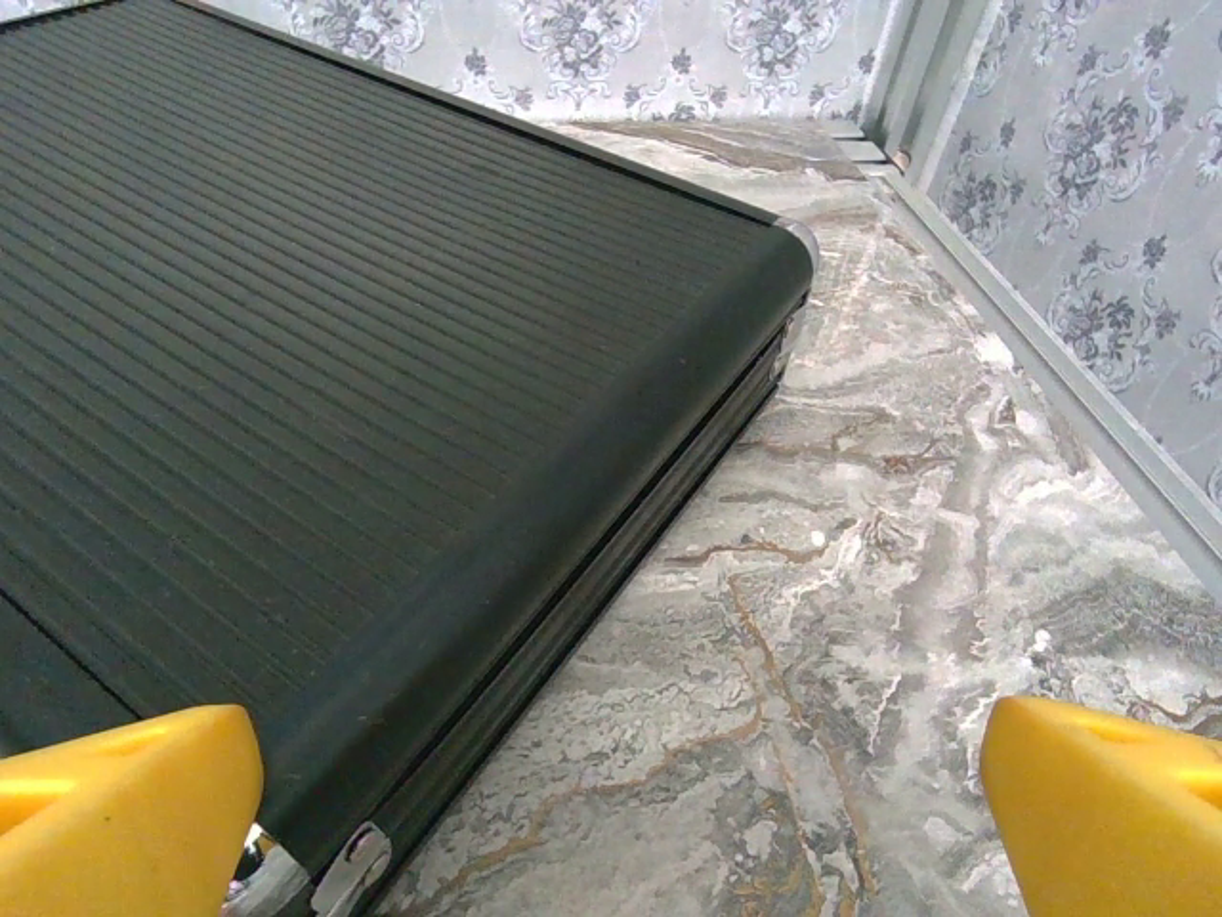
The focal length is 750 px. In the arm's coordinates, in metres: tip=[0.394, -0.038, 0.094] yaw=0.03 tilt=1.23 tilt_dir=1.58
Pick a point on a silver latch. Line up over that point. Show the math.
Silver latch: at (363, 860)
Spot straight below the gripper: (599, 908)
Offset right in the image: about -0.039 m
Offset up in the image: about -0.003 m
Image right, in the arm's axes = (cos(yaw), sin(yaw)) = (cos(0.03), sin(0.03)) = (1.000, 0.030)
Image up, in the arm's axes = (-sin(yaw), cos(yaw)) = (-0.030, 1.000)
Move = offset right * image right + offset up * image up = -0.039 * (1.000, 0.030) + (-0.003) * (-0.030, 1.000) = (-0.039, -0.004) m
New position = tip + move = (0.394, -0.038) + (-0.039, -0.004) = (0.355, -0.042) m
Distance to move = sqrt((-0.039)^2 + (-0.004)^2) = 0.039 m
Already lined up (within 0.02 m)? 0.039 >= 0.02, so no
